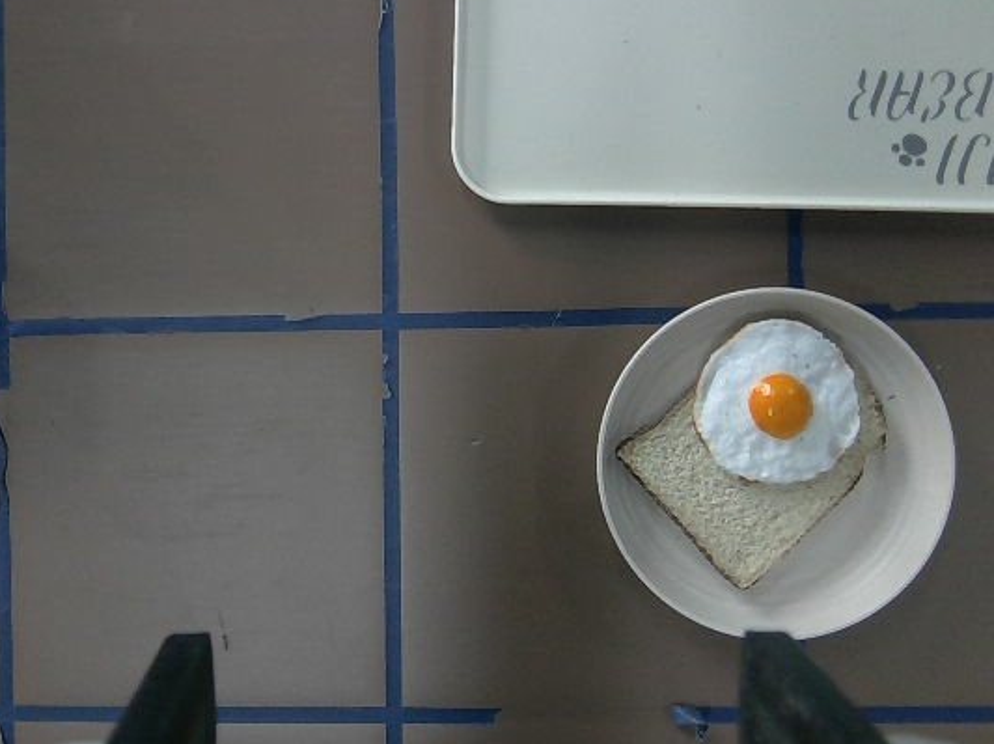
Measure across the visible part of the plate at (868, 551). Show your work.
True span ≈ 19.9 cm
Opposite edges: (597, 462), (953, 462)
Apparent span = 953 − 597 = 356 px
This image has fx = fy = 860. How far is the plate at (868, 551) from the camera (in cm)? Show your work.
Depth = focal length × true span ÷ apparent span = 860 × 19.9 ÷ 356 = 48.1 cm
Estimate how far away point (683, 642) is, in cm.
51.6
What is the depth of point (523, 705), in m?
0.520
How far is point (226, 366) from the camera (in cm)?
52.7
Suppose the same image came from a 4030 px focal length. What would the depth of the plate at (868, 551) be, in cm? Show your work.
Depth = focal length × true span ÷ apparent span = 4030 × 19.9 ÷ 356 = 225.3 cm
